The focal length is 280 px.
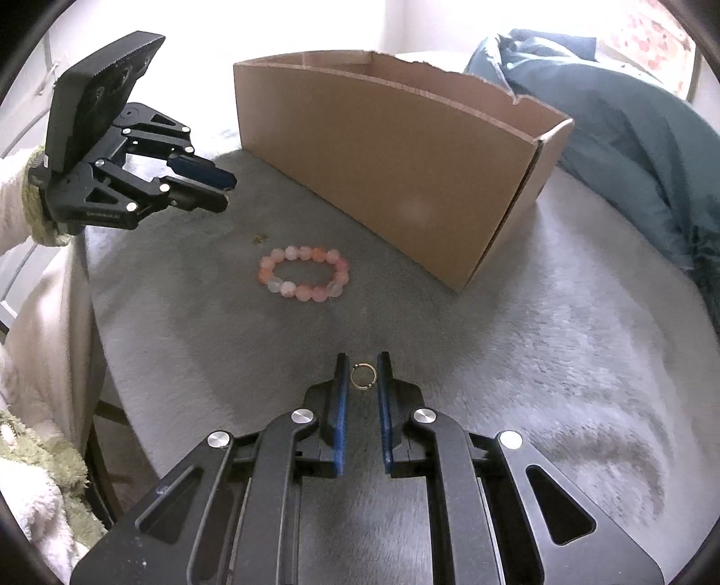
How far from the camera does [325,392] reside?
9.3 centimetres

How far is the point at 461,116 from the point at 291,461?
0.472 ft

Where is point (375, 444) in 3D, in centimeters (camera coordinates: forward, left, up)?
(11.6, -0.4, -6.8)

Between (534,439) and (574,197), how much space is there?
14.04 inches

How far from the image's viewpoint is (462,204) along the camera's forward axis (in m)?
0.13

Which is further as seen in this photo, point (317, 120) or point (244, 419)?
point (317, 120)

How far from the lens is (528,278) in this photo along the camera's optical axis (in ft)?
0.63

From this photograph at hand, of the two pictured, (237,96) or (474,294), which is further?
(237,96)

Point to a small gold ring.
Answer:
(363, 375)

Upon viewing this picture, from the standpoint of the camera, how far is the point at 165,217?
0.20 metres

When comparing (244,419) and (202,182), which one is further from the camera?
(202,182)

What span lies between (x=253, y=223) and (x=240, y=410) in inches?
5.56

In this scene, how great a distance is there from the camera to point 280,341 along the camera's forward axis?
0.14 metres

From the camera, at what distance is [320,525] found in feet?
0.29

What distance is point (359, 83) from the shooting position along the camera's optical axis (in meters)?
0.12

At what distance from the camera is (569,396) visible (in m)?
0.13

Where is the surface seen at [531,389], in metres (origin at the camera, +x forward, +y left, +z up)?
(0.137, -0.097, -0.054)

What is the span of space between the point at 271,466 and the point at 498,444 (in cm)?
6.0
